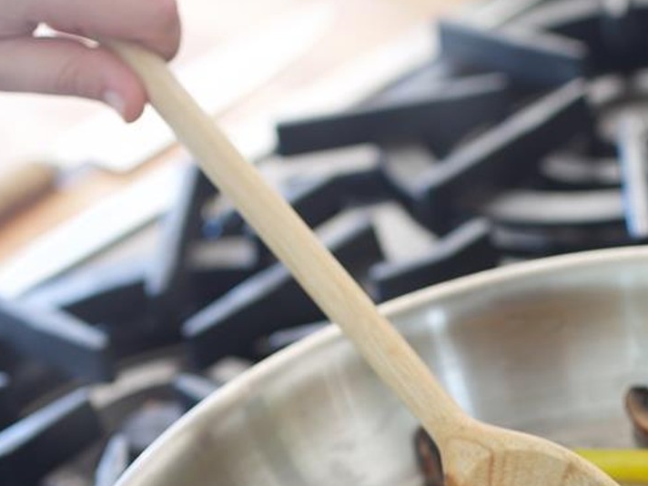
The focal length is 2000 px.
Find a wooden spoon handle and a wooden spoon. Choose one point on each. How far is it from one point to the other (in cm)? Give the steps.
Wooden spoon handle: pixel (297, 246), depth ≈ 63.7 cm
Wooden spoon: pixel (460, 439), depth ≈ 61.7 cm
Offset across the image ≈ 8.0 cm
Depth offset = 63.7 - 61.7 = 2.0 cm
Distance = √(offset across the image² + depth offset²) = √(8.0² + 2.0²) = 8.2 cm
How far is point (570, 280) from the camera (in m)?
0.691
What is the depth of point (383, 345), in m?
0.630
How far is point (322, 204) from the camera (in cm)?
82.9
